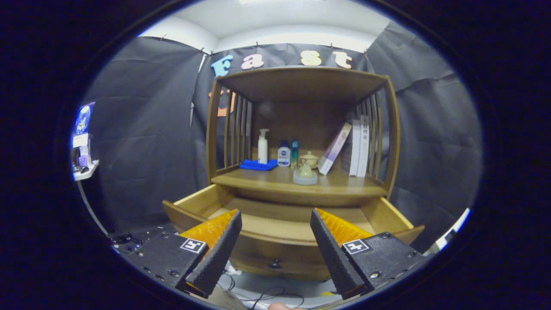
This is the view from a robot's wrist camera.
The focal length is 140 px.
[INFO] foreground pick, the surface at x=276, y=108 vs the blue cloth: the blue cloth
[INFO] the surface at x=189, y=88 camera depth: 89 centimetres
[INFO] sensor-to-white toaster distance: no white toaster visible
